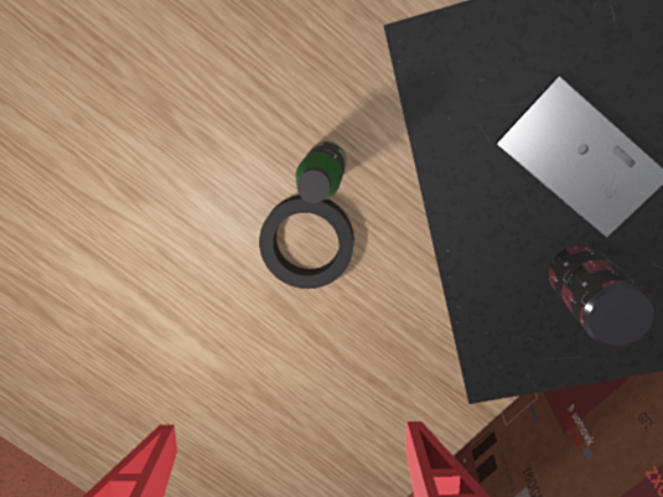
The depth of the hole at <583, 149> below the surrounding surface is 8 millimetres.
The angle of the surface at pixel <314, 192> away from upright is 90 degrees.
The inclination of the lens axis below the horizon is 71 degrees.
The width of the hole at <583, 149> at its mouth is 11 millimetres.
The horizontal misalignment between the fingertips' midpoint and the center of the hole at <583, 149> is 241 millimetres.
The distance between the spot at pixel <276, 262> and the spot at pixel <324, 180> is 176 millimetres.
